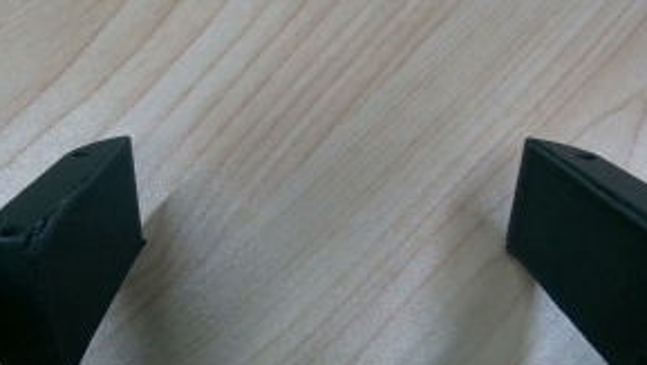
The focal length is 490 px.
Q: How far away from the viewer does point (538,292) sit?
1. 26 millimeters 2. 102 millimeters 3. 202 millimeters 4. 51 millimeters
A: 2. 102 millimeters
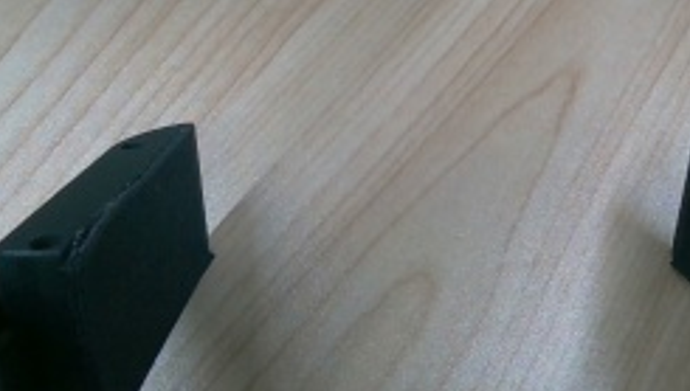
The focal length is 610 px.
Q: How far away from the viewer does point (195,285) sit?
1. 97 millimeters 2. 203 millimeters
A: 1. 97 millimeters
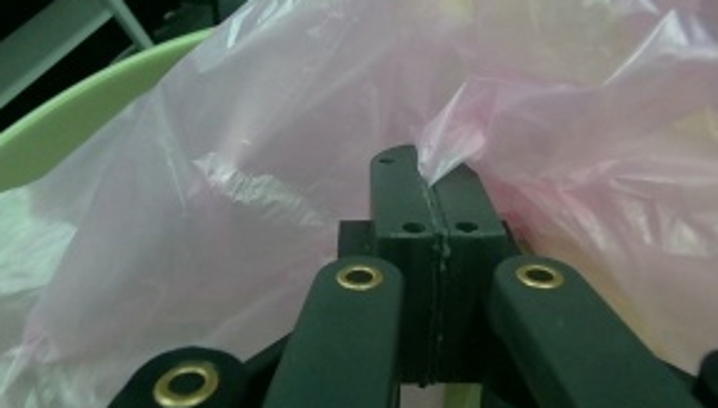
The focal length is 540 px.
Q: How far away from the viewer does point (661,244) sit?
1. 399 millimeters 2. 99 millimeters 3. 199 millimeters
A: 2. 99 millimeters
